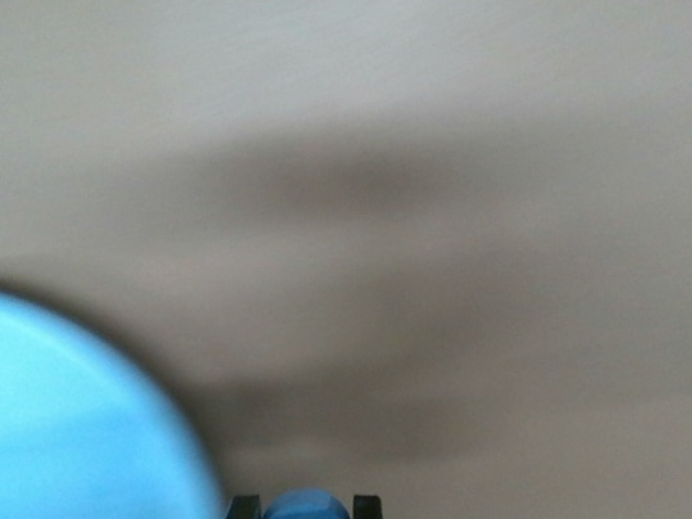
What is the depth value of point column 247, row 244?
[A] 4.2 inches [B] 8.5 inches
[B] 8.5 inches

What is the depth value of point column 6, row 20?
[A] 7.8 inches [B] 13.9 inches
[A] 7.8 inches

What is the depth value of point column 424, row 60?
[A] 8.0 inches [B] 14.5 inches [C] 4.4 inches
[A] 8.0 inches

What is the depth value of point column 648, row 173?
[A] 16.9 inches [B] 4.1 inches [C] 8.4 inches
[C] 8.4 inches

